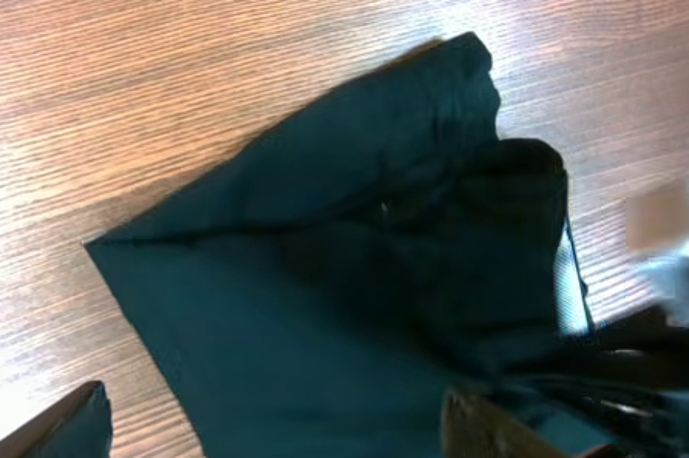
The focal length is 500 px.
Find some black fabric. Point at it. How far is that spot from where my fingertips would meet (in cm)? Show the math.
Where the fingertips would meet: pixel (275, 406), depth ~ 9.5 cm
Black fabric: pixel (332, 279), depth ~ 31.6 cm
Ahead = object depth - fingertip depth = 31.6 - 9.5 = 22.1 cm
Right of the fingertips ~ 3.4 cm
Down from the fingertips ~ -0.2 cm
Total distance = sqrt(ahead**2 + right**2 + down**2) = sqrt(22.1**2 + 3.4**2 + (-0.2)**2) = 22.4 cm
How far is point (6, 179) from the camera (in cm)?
24.9
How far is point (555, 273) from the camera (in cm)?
37.8
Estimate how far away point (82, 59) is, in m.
0.249
